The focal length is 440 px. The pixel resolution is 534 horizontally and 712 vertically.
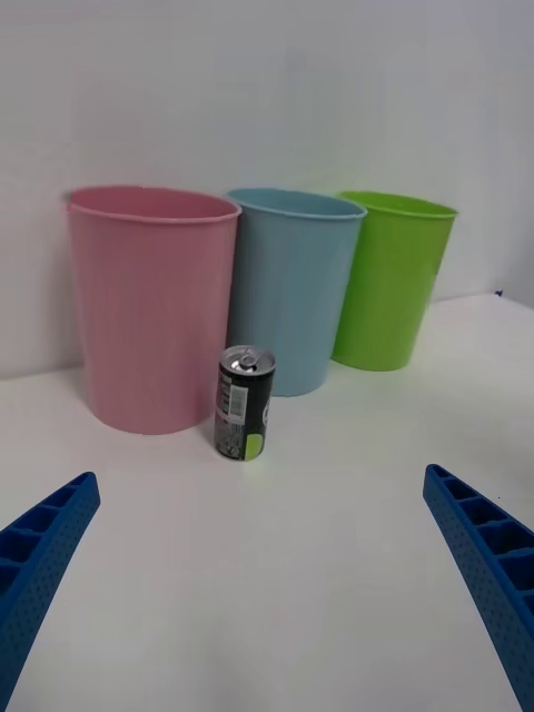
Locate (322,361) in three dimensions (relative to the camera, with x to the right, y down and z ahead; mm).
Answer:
(71, 3, 550)

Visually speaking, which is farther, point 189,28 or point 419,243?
point 419,243

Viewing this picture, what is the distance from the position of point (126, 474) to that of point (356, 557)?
8.49 inches

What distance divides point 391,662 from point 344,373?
1.272ft

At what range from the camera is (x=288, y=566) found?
1.074ft

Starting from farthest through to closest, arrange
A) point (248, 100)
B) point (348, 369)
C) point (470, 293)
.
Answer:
1. point (470, 293)
2. point (348, 369)
3. point (248, 100)

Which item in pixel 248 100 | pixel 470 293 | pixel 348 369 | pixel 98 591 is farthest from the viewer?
pixel 470 293

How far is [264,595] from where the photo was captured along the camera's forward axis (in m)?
0.30

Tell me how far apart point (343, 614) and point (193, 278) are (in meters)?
0.29

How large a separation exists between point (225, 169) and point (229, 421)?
1.037 ft

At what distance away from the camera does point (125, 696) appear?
0.24 m

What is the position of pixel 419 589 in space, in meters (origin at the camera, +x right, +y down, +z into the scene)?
(0.113, 0.169, 0.318)

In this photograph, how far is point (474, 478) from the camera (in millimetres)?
432

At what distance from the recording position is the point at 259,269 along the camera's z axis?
1.546 feet

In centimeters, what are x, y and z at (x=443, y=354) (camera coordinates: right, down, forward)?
(28.7, -0.6, 70.4)

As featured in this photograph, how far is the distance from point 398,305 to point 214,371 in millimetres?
271

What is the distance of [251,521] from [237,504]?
2.3cm

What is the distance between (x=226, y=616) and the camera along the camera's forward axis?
0.949 feet

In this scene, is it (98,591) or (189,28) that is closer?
(98,591)

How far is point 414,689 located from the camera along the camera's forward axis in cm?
25.8

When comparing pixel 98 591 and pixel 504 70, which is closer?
pixel 98 591

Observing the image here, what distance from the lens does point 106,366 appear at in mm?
425

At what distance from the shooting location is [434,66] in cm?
62.3
